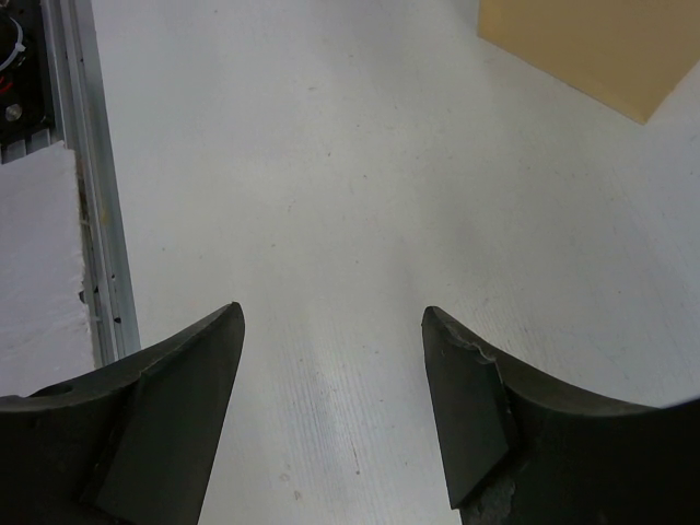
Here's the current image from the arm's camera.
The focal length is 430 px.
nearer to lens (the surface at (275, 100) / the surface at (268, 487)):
surface at (268, 487)
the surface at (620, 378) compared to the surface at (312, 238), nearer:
surface at (620, 378)
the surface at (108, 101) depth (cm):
42
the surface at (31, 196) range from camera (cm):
42
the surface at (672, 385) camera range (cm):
27
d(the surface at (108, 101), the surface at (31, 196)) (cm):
12
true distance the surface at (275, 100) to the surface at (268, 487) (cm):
32
